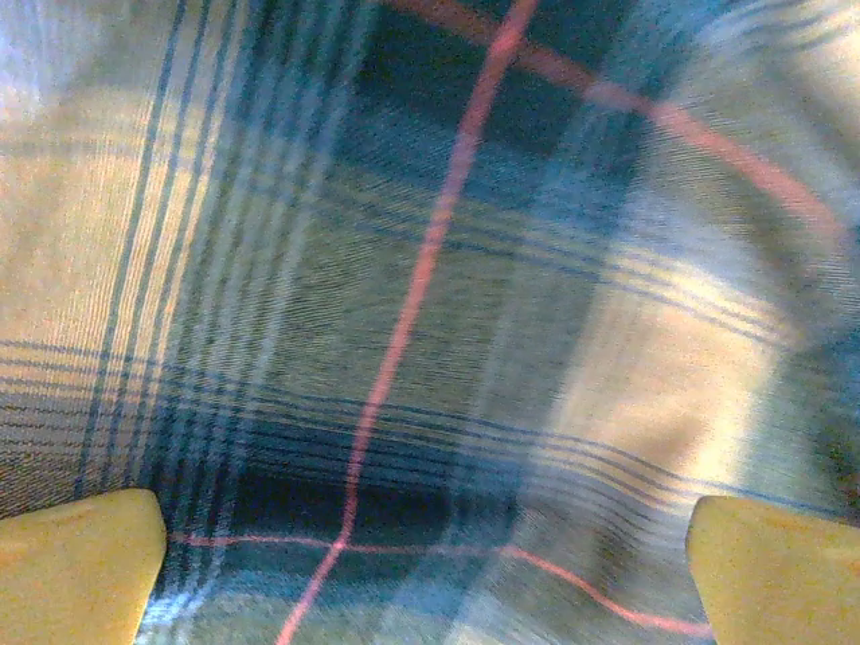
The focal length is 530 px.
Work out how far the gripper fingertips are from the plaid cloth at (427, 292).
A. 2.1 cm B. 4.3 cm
B.

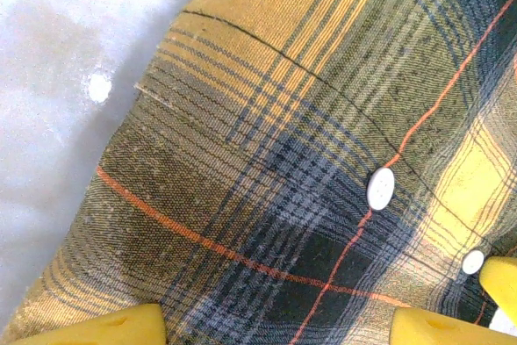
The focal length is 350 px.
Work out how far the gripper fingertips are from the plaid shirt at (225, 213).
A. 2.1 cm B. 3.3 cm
B.

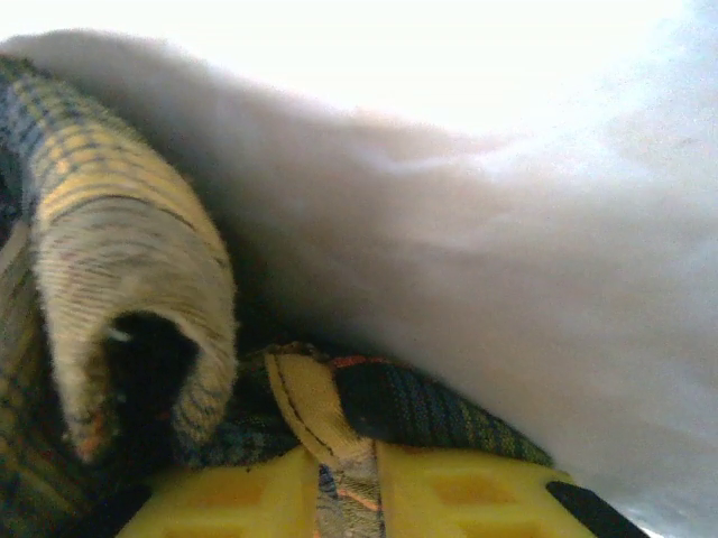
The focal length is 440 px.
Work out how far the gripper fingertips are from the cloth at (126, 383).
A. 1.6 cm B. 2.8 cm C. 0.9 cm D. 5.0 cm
D.

